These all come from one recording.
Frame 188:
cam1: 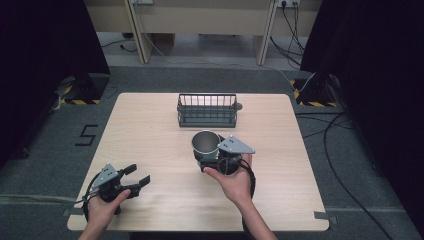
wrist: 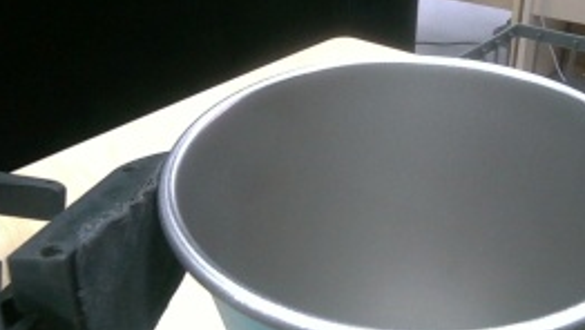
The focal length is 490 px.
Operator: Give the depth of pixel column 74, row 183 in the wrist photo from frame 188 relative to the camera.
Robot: 0.429 meters.
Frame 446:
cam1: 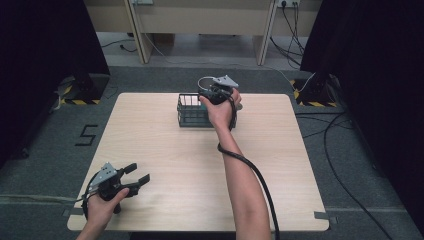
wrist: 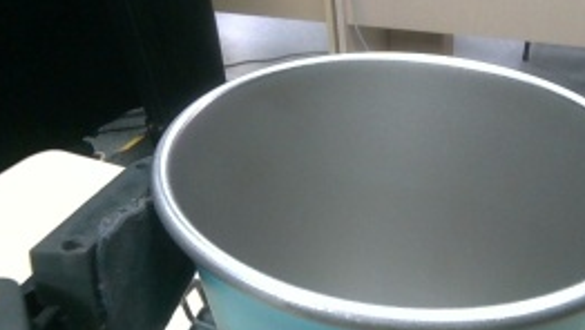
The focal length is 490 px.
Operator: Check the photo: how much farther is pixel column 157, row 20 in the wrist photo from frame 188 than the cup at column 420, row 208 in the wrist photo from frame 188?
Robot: 0.990 meters.
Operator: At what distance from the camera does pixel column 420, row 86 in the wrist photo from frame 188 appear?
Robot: 0.108 meters.
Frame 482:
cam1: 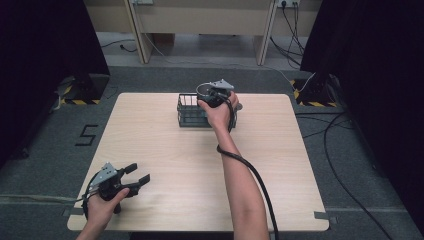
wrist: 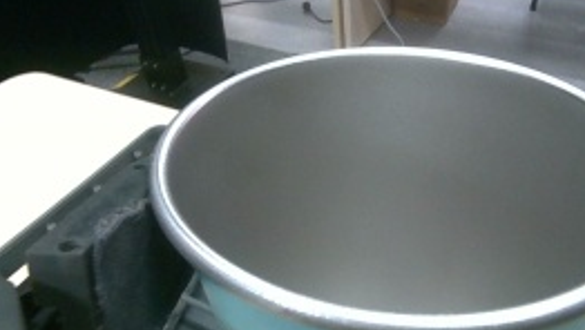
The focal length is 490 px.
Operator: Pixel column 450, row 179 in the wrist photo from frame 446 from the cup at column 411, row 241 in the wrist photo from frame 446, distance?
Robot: 0.025 meters.
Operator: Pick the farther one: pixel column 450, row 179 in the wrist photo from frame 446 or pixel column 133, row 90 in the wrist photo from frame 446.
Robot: Pixel column 133, row 90 in the wrist photo from frame 446.
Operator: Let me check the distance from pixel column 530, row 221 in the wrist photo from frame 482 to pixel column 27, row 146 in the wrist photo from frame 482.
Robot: 0.374 meters.
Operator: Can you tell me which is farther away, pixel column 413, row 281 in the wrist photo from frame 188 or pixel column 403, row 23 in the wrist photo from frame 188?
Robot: Pixel column 403, row 23 in the wrist photo from frame 188.
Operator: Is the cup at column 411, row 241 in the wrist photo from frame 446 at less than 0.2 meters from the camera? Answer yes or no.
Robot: Yes.
